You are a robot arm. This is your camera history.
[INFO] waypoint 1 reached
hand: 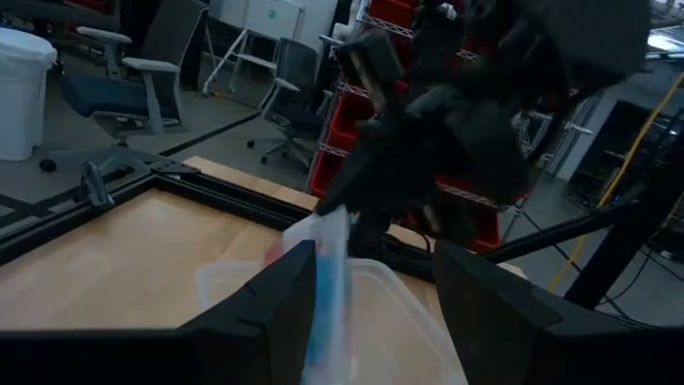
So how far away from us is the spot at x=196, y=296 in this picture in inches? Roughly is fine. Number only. 15
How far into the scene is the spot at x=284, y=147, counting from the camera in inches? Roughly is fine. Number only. 126
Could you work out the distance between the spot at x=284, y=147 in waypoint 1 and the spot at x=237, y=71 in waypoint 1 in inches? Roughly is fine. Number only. 73
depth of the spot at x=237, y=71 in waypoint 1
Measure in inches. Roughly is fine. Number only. 174
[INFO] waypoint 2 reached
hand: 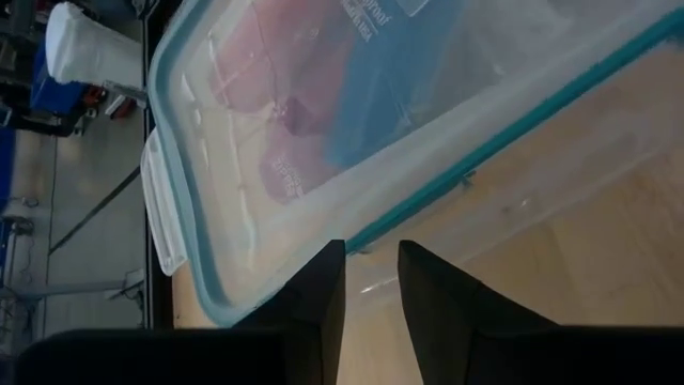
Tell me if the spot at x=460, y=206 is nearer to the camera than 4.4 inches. no
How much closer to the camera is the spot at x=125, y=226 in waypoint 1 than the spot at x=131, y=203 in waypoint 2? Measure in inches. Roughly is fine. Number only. 73
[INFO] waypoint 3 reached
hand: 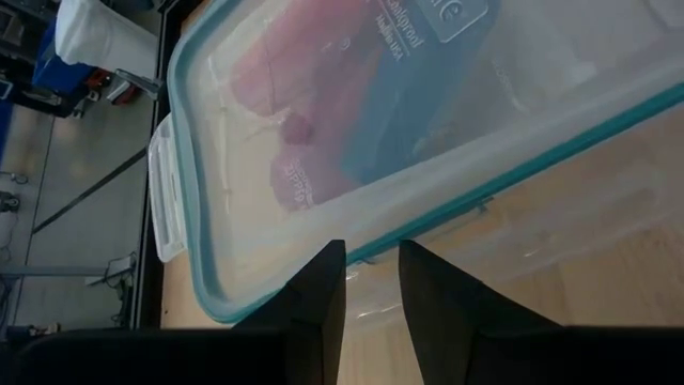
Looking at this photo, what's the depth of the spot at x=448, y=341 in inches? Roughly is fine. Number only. 3
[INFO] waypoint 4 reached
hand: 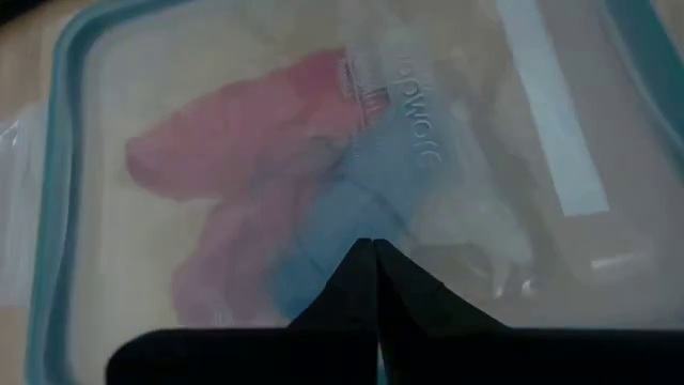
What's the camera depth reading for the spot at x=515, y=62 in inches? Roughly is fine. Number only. 8
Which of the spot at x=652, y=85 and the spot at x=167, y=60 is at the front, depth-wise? spot at x=652, y=85
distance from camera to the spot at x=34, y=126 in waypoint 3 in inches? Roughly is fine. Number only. 151
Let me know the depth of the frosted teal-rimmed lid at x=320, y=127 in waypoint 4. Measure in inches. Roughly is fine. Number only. 8
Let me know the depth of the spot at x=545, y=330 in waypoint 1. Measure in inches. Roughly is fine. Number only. 2
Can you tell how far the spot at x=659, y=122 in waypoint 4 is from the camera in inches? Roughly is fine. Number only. 7
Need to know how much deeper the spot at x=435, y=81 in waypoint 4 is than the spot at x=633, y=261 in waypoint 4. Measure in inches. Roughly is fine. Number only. 2
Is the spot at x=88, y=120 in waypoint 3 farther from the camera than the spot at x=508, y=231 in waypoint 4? yes
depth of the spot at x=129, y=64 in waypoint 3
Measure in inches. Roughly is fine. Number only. 77
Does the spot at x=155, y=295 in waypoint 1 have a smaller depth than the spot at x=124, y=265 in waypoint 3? yes
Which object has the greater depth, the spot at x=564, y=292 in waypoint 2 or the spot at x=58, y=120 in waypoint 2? spot at x=58, y=120 in waypoint 2
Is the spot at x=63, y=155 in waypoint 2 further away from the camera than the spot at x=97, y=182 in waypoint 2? yes
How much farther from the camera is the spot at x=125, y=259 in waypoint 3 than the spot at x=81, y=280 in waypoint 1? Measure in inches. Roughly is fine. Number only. 66
